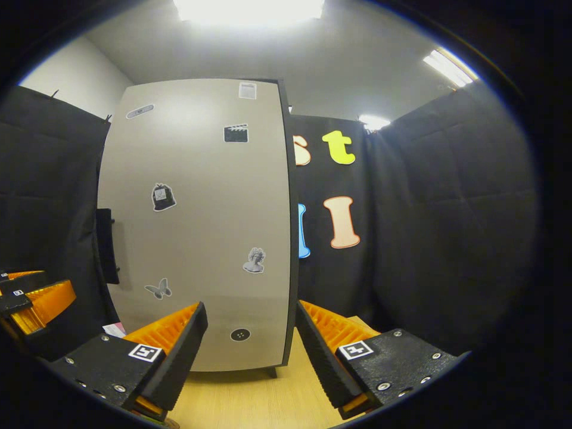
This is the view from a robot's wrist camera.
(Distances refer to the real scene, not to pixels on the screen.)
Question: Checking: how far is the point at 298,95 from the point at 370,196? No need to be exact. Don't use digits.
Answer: One thousand thirty-seven millimetres

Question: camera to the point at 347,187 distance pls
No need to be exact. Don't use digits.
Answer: One thousand millimetres

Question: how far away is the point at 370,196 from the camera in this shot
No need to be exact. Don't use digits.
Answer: One thousand one millimetres

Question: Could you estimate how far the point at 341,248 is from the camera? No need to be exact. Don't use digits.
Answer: Nine hundred nine millimetres

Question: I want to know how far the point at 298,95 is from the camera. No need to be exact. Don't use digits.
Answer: One thousand two hundred thirty-one millimetres

